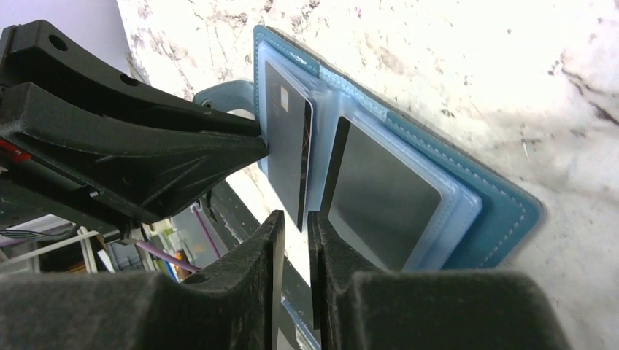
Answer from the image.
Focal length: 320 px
Input: From where this photo was taken, how far away is point (x=268, y=200)?
A) 25.6 cm
B) 14.0 cm
Output: A)
Input: how far between point (x=268, y=200) and point (x=509, y=99)
A) 29.4 cm
B) 44.2 cm
C) 19.6 cm
D) 66.2 cm
Output: C)
Input: How far away does point (x=59, y=112) sit from the point where this was shot?
A) 25.3 cm
B) 51.3 cm
C) 12.5 cm
D) 6.2 cm
Output: C)
Input: Give the depth of point (x=566, y=274) relative to the camera.
A) 19.0 cm
B) 40.5 cm
C) 86.6 cm
D) 8.9 cm
Output: D)
